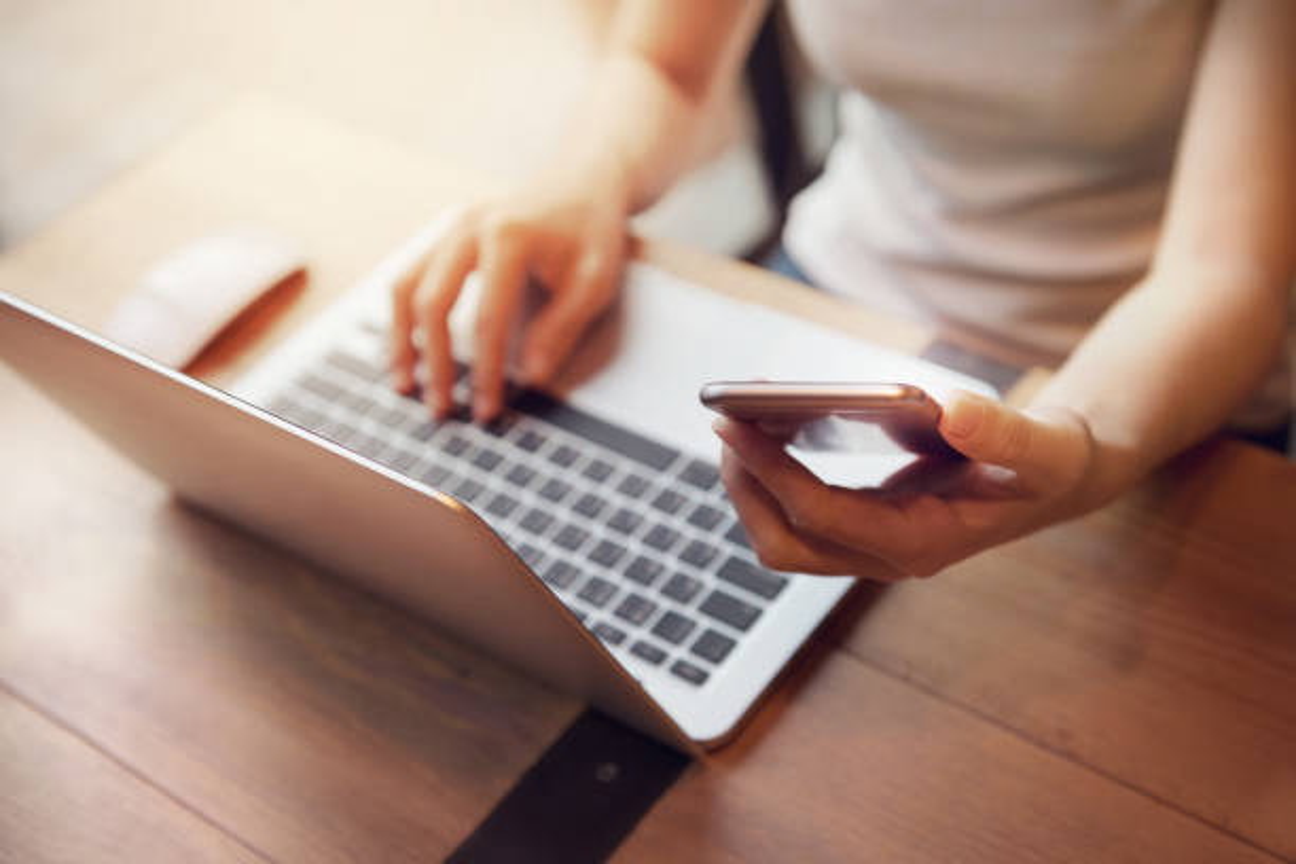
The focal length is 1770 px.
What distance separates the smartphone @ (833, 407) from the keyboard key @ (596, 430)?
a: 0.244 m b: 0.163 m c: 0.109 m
a: 0.244 m

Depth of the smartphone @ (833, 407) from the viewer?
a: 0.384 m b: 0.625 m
b: 0.625 m

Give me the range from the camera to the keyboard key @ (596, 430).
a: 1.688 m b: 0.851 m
b: 0.851 m

